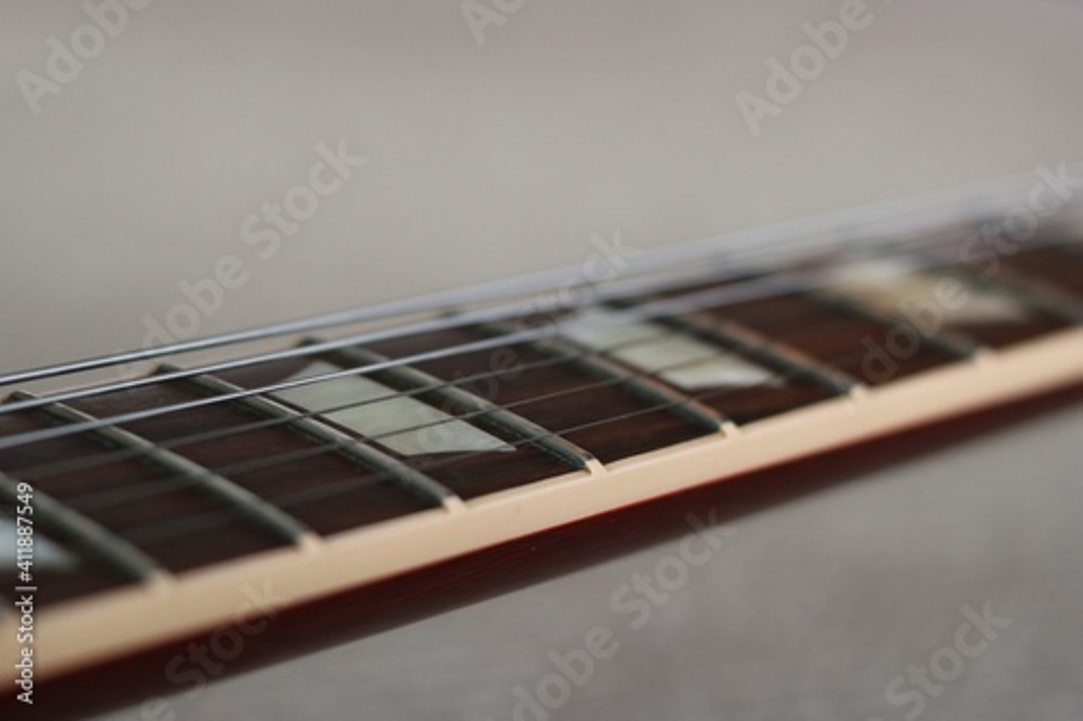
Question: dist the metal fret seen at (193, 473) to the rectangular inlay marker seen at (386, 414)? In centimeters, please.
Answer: 3.5 cm

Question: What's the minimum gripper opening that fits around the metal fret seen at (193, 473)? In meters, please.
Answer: Probably around 0.002 m.

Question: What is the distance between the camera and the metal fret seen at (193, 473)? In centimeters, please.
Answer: Somewhere near 27.0 cm.

